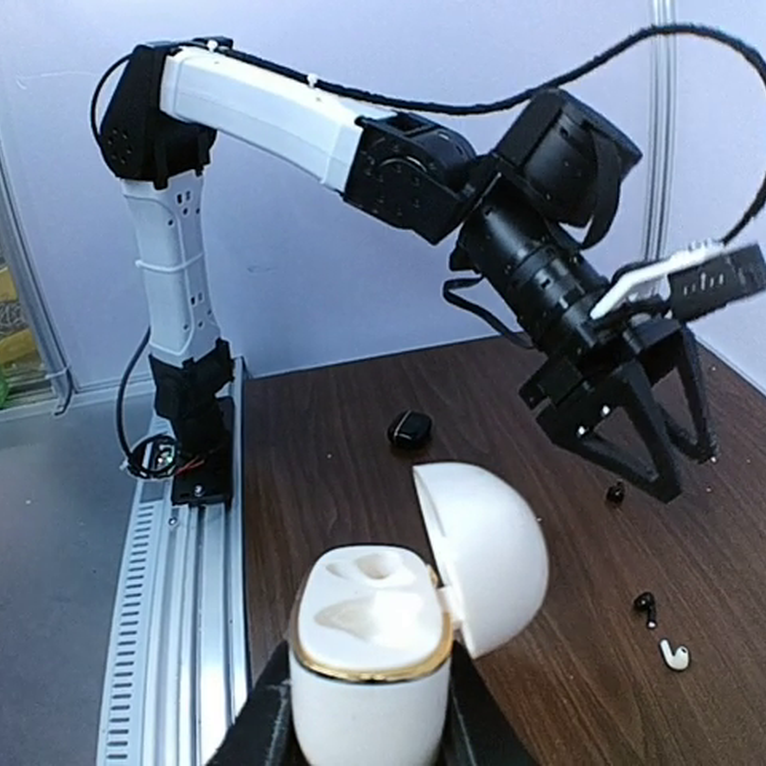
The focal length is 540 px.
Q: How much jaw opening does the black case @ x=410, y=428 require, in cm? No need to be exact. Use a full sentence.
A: From the image, the width of the black case @ x=410, y=428 is estimated at 5 cm.
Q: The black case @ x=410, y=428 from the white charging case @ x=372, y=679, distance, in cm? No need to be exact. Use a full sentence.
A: The distance of the black case @ x=410, y=428 from the white charging case @ x=372, y=679 is about 55 cm.
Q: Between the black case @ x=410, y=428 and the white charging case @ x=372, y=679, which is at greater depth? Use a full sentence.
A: Looking at the black case @ x=410, y=428 and the white charging case @ x=372, y=679, the one further back is the black case.
